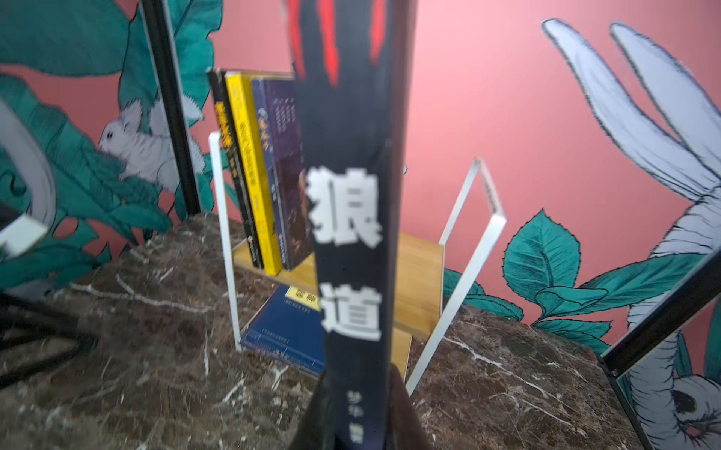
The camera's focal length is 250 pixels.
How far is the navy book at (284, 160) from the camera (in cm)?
27.6
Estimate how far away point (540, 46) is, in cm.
42.5
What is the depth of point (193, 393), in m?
0.393
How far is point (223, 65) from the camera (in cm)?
59.3
